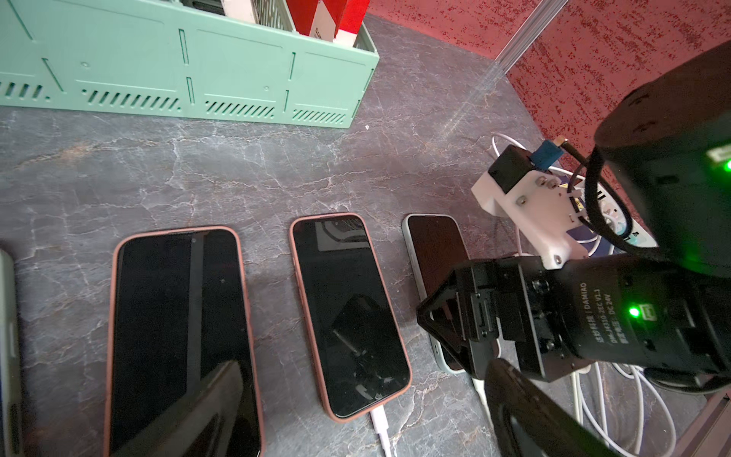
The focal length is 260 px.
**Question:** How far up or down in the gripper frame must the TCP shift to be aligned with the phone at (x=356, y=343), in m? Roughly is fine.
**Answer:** down: 0.08

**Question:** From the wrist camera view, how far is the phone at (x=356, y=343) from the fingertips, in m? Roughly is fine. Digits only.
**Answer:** 0.11

